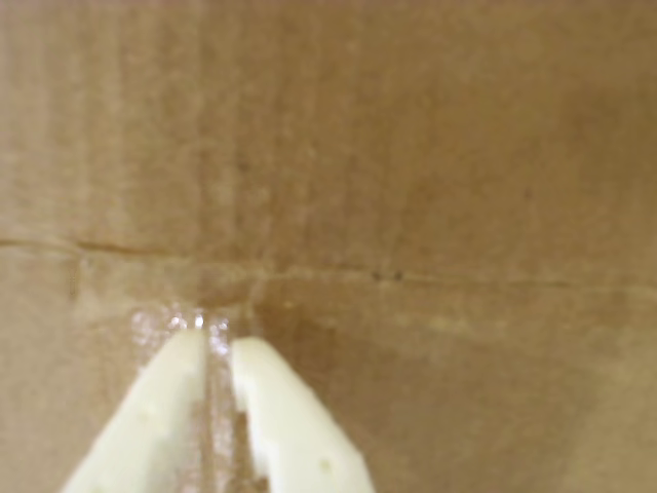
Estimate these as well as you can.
### please estimate depth for point (236,71)
Use a full sentence.
Point (236,71) is at a depth of 89 mm.

### Can you tell me whether point (45,182) or point (470,442) is closer to the camera? Use a full sentence.
The nearer to the camera, of point (45,182) and point (470,442), is point (45,182).

### what depth is point (308,150) at
Use a full sentence.
The camera is separated from point (308,150) by 93 mm.

### Can you tell if point (578,403) is closer to the camera than point (97,84)?
No

### How far does the camera sit from point (508,19)? Use a full sentence.
By my estimate, point (508,19) is 88 mm from the camera.

### Any idea how far point (45,182) is from point (508,19)? Use a full sentence.
Between point (45,182) and point (508,19), the distance is 50 mm.

### How far apart are point (236,71) and point (308,150) in real space, point to point? Use a full sentence.
Going straight from point (236,71) to point (308,150) covers 11 mm.

